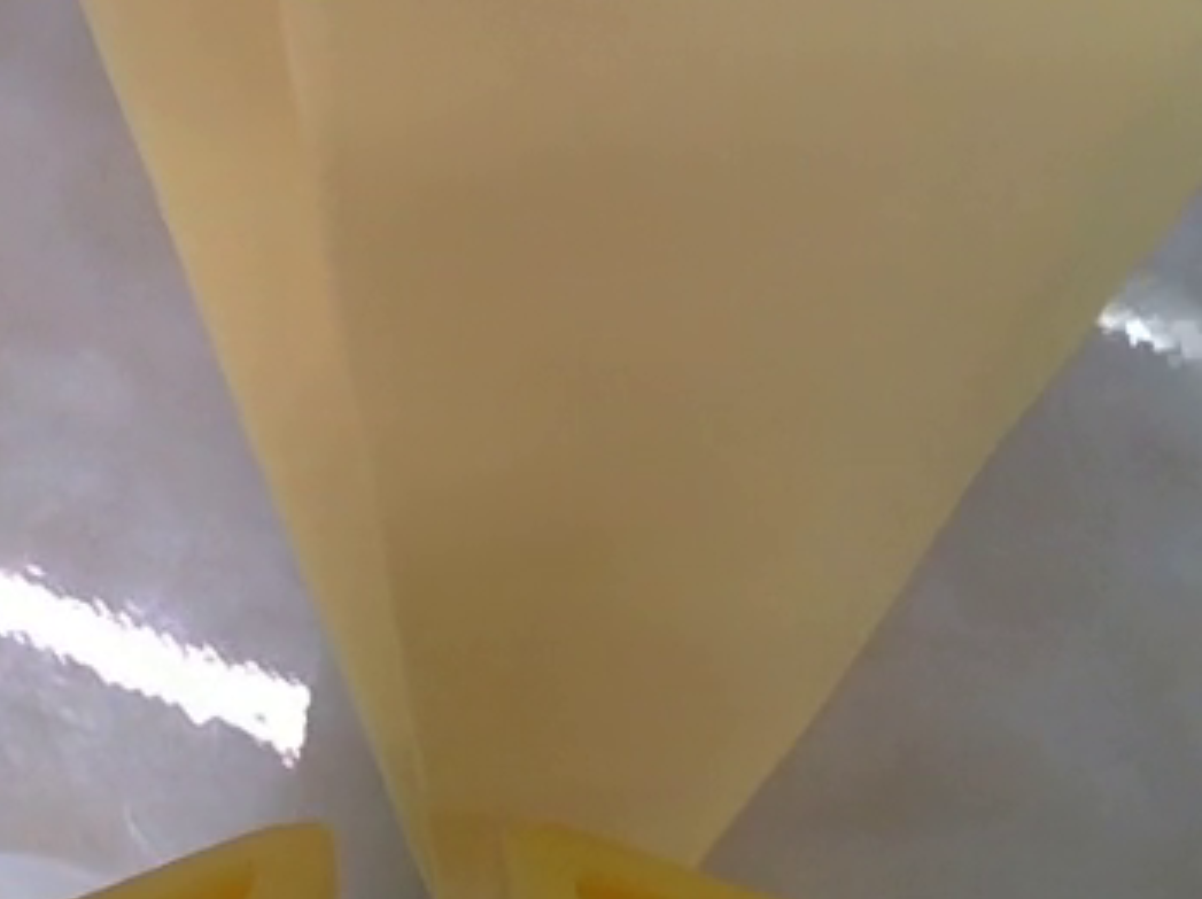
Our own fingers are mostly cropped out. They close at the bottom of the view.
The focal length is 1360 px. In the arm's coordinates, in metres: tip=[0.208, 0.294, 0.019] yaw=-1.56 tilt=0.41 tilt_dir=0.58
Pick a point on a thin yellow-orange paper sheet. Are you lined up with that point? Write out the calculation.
Thin yellow-orange paper sheet: at (659, 84)
Where the gripper would land: (454, 817)
Offset right in the image ≈ 0.015 m
Offset up in the image ≈ 0.056 m
Image right, in the arm's axes = (cos(yaw), sin(yaw)) = (cos(-1.56), sin(-1.56)) = (0.011, -1.000)
Image up, in the arm's axes = (-sin(yaw), cos(yaw)) = (1.000, 0.011)
Move = offset right · image right + offset up · image up = 0.015 · (0.011, -1.000) + 0.056 · (1.000, 0.011) = (0.056, -0.014) m
New position = tip + move = (0.208, 0.294) + (0.056, -0.014) = (0.264, 0.280) m
Length of the move = √(0.056² + (-0.014)²) = 0.058 m
Lined up (within 0.02 m)? 0.058 ≥ 0.02, so no
